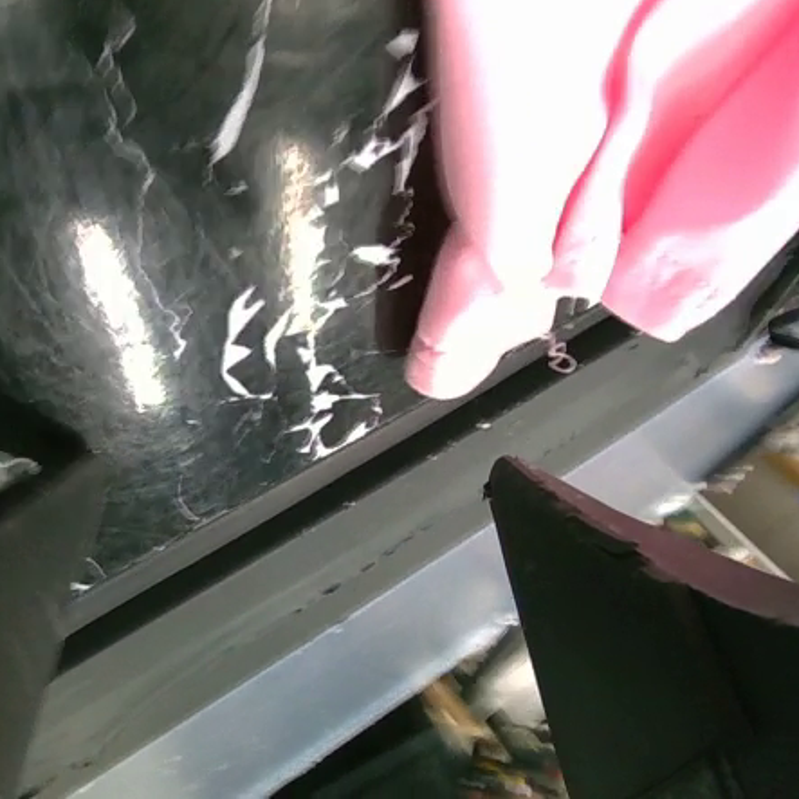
**How far must the end effector move forward until its tips are level with the pink cloth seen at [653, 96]?**
62 mm

**I'm aiming for the pink cloth: left or right from here?**
Right

